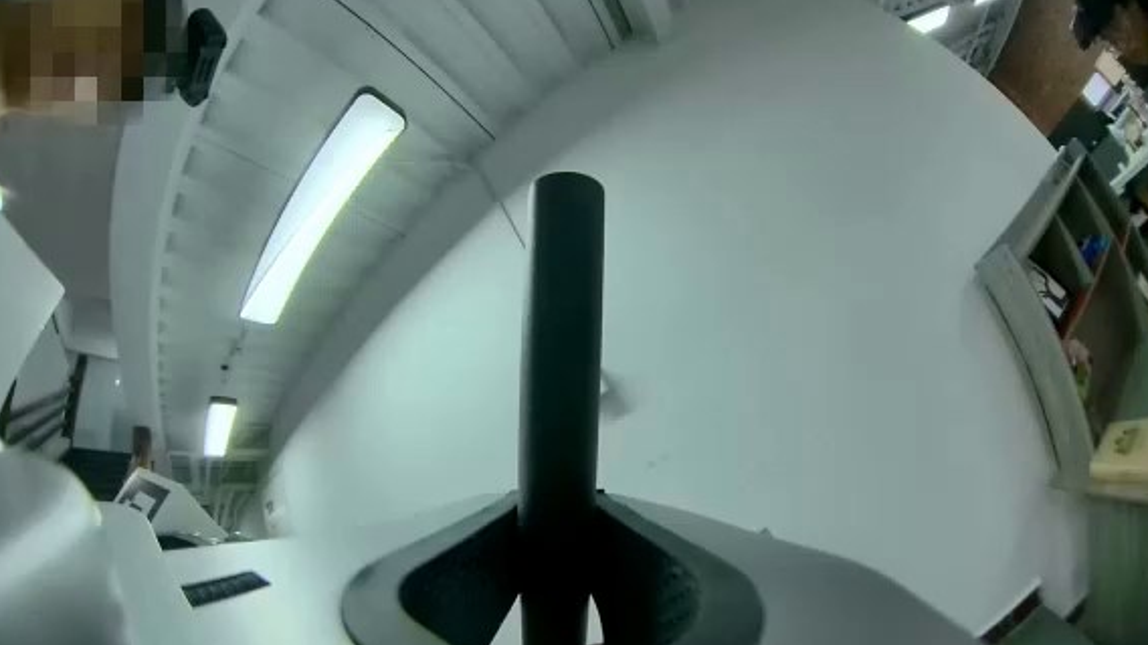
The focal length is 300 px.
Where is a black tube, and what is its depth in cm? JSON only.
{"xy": [566, 247], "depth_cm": 8.1}
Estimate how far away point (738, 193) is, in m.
0.762
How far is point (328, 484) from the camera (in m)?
1.529
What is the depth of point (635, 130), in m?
0.964
